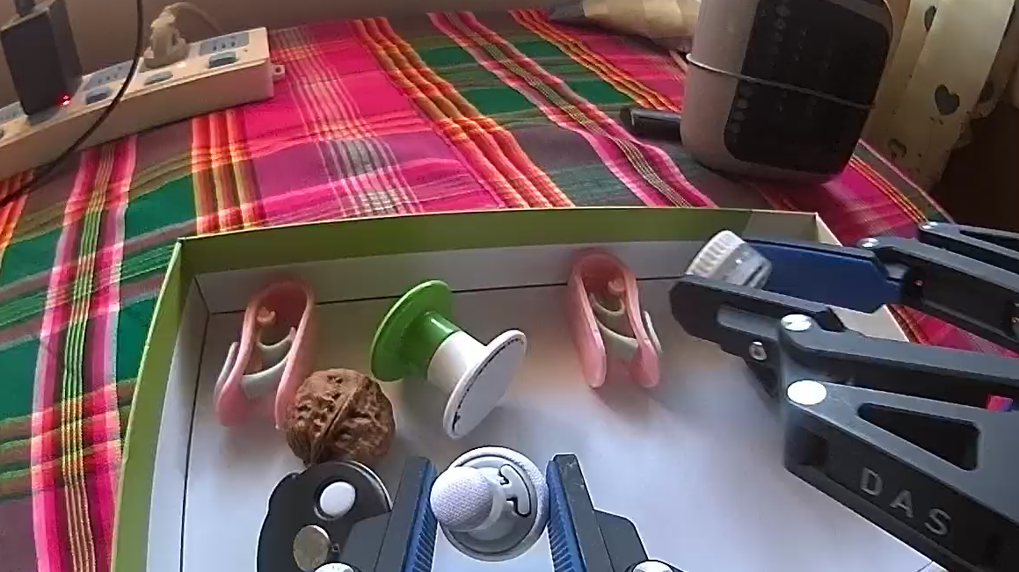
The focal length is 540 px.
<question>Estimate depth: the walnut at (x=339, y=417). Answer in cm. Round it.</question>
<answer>13 cm.</answer>
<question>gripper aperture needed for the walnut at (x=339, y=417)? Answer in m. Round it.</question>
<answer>That'd be about 0.03 m.</answer>
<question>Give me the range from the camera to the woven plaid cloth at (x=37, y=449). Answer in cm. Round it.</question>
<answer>13 cm from the camera.</answer>
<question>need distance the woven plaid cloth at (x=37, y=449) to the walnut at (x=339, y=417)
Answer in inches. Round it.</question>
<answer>Roughly 5 in.</answer>
